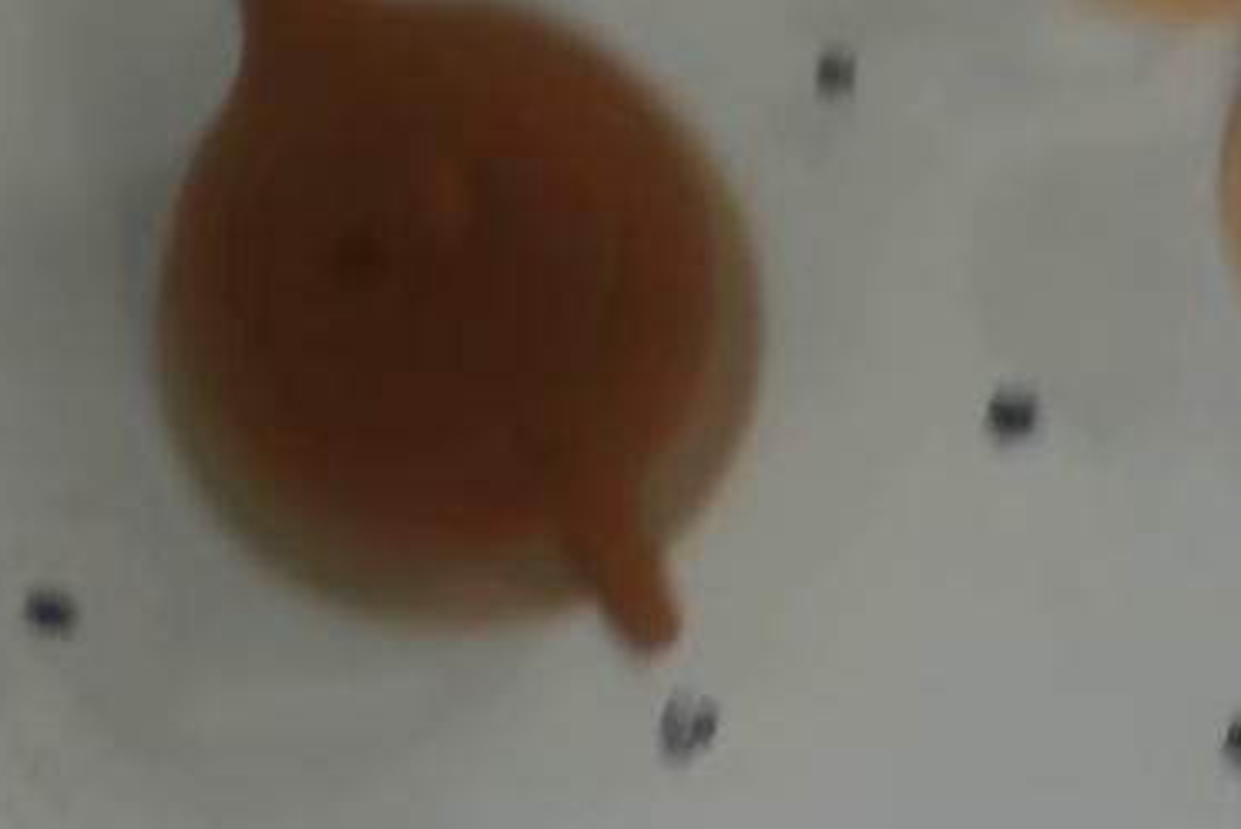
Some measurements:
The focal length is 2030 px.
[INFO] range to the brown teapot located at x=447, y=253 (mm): 299
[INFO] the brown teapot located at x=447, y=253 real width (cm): 8
